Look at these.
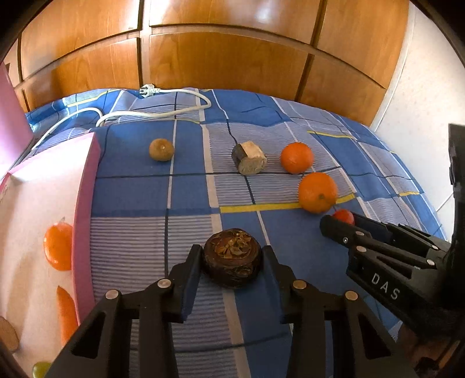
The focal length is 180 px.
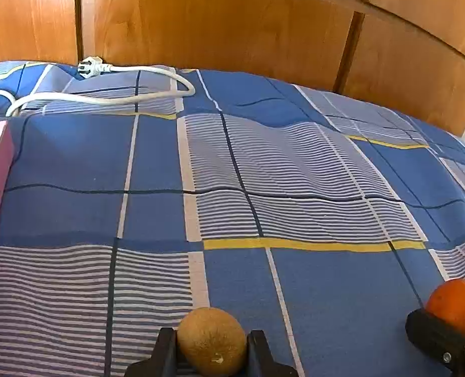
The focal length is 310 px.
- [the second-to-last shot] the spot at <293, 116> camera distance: 30.7 centimeters
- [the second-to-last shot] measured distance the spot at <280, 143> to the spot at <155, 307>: 23.6 centimeters
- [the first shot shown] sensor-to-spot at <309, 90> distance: 37.7 centimeters
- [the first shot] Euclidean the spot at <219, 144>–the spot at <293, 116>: 19.3 centimeters
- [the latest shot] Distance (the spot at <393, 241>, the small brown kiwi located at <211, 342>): 15.2 centimeters
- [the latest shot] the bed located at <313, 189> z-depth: 22.0 centimeters
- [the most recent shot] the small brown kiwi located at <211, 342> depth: 9.9 centimeters
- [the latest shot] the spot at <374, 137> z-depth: 33.6 centimeters
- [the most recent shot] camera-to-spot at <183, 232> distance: 16.5 centimeters
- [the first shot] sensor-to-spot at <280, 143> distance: 23.2 centimeters
